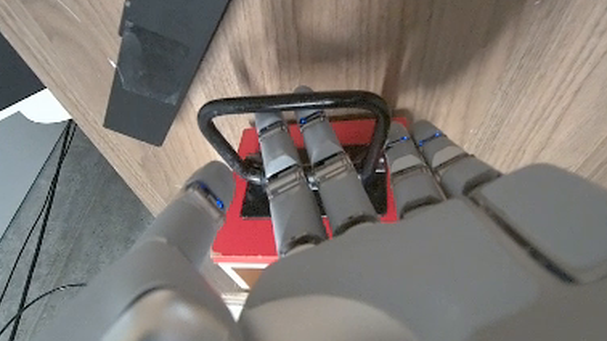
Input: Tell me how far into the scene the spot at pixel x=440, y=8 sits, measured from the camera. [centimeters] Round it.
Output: 17
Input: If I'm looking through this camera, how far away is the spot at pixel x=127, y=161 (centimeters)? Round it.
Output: 33
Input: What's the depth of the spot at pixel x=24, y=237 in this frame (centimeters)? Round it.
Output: 117
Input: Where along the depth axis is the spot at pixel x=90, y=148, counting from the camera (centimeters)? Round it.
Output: 132
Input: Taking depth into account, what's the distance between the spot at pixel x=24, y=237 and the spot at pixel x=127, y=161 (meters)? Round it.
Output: 1.12
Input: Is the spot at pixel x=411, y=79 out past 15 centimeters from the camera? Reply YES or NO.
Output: YES.
